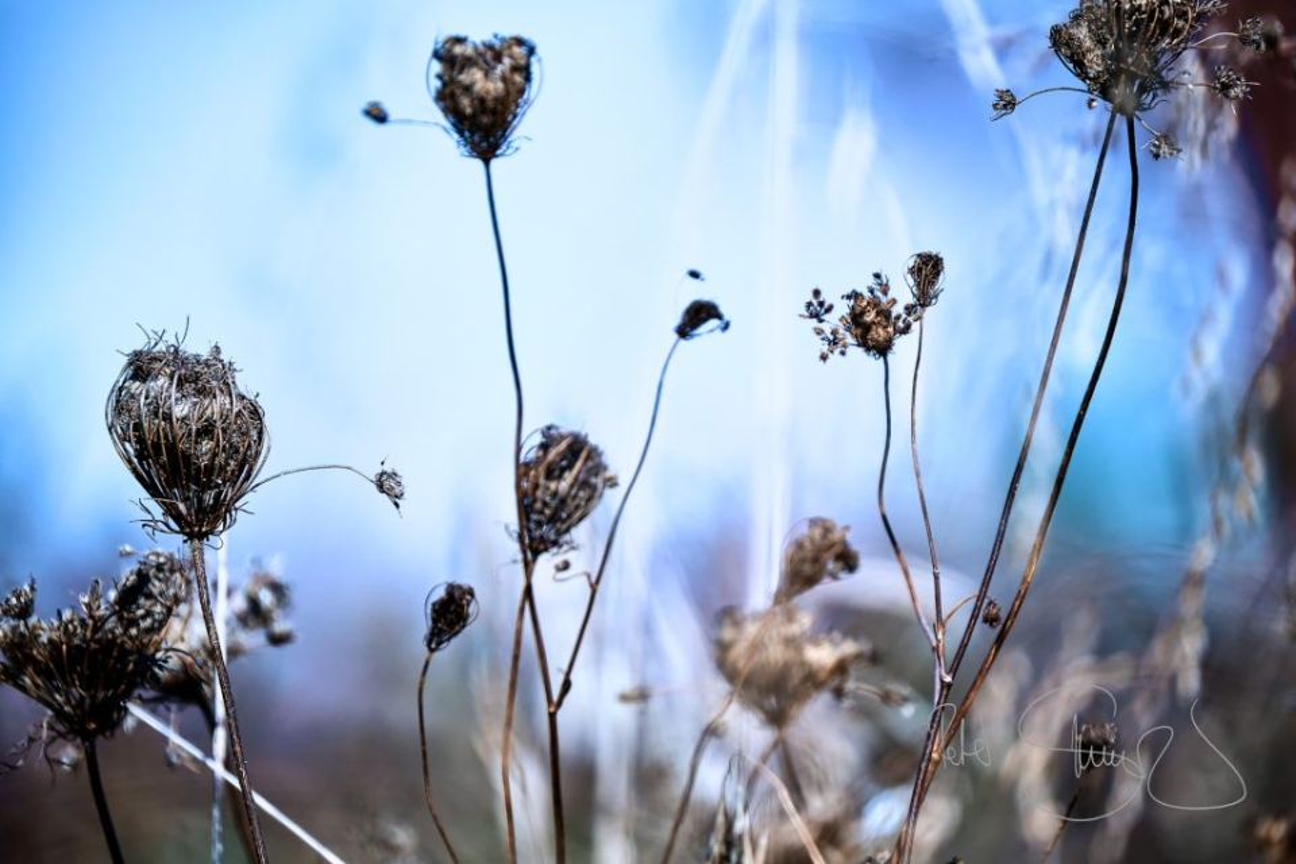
Operator: How far from the camera would you say the point at (469,54) is?
Robot: 392 millimeters
Operator: Could you estimate how far the dried seed pod @ (186,436) is from the camera?
Robot: 396 millimeters
Operator: What's the camera depth reading for the point at (42,677)?
Robot: 410 millimeters
Operator: Please report the distance between the lens and the curved flower stem @ (1068,452).
Robot: 394 millimeters
Operator: I want to know how far the dark brown stem @ (612,531) is from the camera.
Robot: 394 millimeters
Operator: How far is the dried seed pod @ (186,436) away from the point at (469,54)?
Robot: 109 millimeters
Operator: quick q: the point at (182,425) under 700 millimeters from the cam? (Y/N)
Robot: Y
